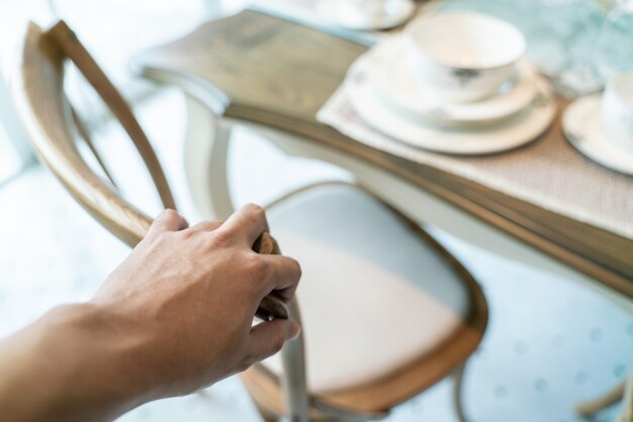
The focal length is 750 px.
Input: Need the stacked plate located at x=441, y=115's length. Reply in plain English.
Output: About 0.276 m, I think.
Input: Along the viewing direction, how far away is the stacked plate located at x=441, y=115? Reply in plain English.
Output: It's roughly 0.977 m from the lens.
Input: how far is it the stacked plate located at x=441, y=115 to the curved wooden slat located at x=66, y=131
Reply in plain English.
Output: The distance is about 0.466 m.
